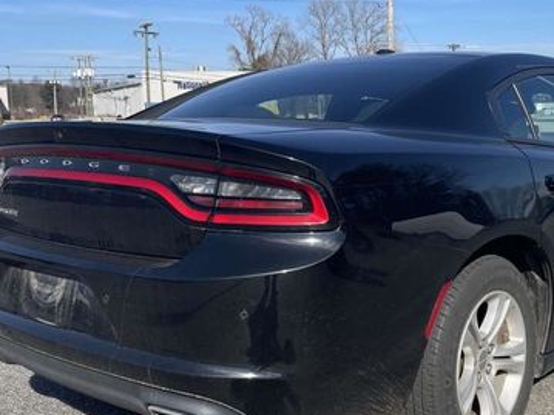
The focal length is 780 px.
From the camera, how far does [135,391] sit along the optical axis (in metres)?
2.42

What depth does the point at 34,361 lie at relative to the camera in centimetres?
278

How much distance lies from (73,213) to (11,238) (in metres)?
0.42

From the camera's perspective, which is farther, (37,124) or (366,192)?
(37,124)

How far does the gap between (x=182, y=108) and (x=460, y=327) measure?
1.74m

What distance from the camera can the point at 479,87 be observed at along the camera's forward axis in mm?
3185

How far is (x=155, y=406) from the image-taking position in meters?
2.38

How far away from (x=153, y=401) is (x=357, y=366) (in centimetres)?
62

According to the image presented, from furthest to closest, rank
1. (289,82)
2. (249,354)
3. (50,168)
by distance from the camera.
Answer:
1. (289,82)
2. (50,168)
3. (249,354)

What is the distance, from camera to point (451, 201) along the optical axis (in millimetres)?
2588

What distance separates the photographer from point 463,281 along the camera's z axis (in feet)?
8.65

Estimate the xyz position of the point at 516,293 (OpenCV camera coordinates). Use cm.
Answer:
(90, 33, 288)

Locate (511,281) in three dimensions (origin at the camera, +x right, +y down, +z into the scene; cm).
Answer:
(87, 28, 285)

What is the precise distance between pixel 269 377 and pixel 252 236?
41cm

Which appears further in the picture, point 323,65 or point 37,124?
point 323,65

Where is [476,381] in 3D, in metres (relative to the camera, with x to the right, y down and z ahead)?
(0.73, 0.64, 2.79)

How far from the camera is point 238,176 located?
2.32 metres

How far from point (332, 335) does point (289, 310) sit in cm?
16

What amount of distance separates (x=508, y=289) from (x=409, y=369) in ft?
1.97

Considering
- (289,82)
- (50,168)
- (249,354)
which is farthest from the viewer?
(289,82)

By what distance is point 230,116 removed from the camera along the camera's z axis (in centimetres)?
331

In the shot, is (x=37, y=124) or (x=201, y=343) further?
(x=37, y=124)

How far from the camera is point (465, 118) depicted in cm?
302
